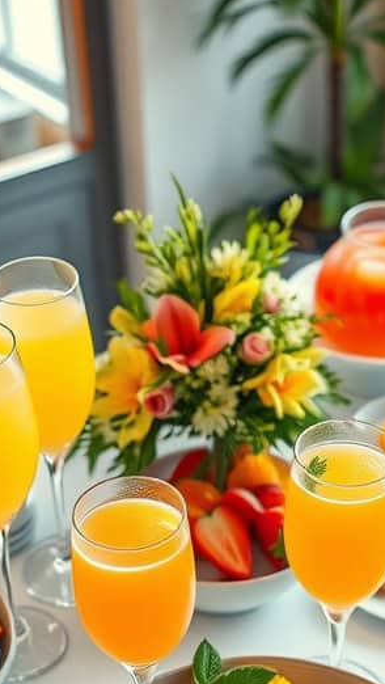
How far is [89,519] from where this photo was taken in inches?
42.1

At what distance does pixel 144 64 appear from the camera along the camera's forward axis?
110 inches

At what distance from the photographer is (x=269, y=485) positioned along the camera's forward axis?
138 cm

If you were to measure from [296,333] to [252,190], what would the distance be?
183 centimetres

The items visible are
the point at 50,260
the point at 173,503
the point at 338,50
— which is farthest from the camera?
the point at 338,50

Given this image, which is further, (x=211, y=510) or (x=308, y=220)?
(x=308, y=220)

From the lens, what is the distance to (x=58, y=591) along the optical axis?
137 cm

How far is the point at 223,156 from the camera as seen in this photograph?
9.96 feet

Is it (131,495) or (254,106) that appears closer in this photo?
(131,495)

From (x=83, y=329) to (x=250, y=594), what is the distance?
12.2 inches

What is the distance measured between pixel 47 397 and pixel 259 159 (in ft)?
6.22

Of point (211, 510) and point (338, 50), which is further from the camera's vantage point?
point (338, 50)

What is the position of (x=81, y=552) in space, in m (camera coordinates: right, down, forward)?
(-0.09, 0.17, 1.03)

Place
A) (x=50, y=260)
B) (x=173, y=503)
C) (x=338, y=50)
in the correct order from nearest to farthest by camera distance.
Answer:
(x=173, y=503), (x=50, y=260), (x=338, y=50)

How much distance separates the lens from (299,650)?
4.15ft

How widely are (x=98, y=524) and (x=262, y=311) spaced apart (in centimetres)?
36

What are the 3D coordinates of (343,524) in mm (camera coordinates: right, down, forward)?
(127, 153, 1070)

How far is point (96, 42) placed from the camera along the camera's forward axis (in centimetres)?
281

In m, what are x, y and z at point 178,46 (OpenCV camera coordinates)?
(-0.03, -0.63, 2.83)

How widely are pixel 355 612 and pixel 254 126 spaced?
1896 millimetres

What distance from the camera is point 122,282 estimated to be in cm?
142

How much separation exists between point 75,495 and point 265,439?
11.2 inches

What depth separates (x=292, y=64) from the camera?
3080 millimetres
